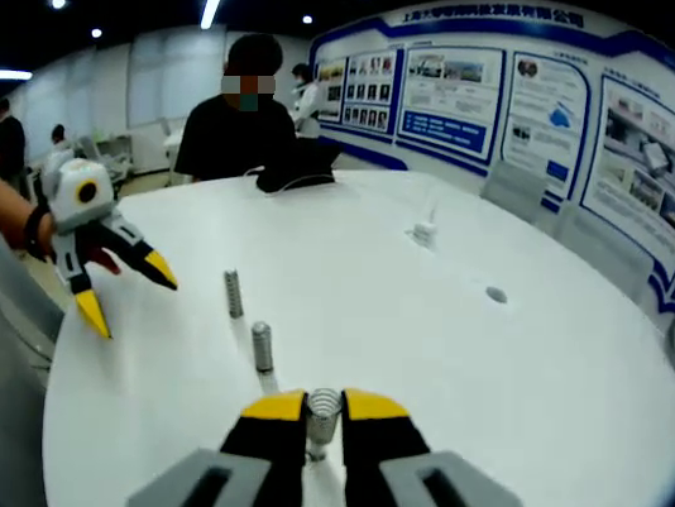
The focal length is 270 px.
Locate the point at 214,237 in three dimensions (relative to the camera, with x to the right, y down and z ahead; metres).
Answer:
(-0.205, -0.029, 0.411)

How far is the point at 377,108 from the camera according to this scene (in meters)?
2.833

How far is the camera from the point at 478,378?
8.78 inches

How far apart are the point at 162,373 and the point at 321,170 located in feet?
2.136

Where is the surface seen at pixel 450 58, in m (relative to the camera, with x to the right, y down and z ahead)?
(1.062, -1.810, 1.811)

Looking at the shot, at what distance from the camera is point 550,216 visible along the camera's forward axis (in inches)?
57.44

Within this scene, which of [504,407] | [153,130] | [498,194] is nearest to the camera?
[504,407]

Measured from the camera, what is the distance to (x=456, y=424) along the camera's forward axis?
17.9 centimetres

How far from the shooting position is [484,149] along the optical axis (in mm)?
1859

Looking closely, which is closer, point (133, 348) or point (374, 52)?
point (133, 348)

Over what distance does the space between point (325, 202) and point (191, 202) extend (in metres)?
0.311

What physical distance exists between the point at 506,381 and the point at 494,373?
0.056 feet

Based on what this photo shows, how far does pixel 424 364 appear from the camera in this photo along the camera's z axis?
0.238m

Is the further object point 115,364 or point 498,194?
point 498,194

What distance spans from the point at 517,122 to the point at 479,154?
47.7 centimetres

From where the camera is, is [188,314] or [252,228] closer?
[188,314]

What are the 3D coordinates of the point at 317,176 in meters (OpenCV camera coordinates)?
(-0.053, -0.214, 0.716)

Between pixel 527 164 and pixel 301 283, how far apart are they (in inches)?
80.83

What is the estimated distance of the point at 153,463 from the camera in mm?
112

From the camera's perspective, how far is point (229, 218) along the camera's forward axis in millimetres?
483

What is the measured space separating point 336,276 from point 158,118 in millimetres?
4642

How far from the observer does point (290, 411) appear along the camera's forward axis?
7.8 centimetres

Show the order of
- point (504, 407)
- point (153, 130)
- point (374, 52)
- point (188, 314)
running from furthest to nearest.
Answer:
point (153, 130) > point (374, 52) > point (188, 314) > point (504, 407)
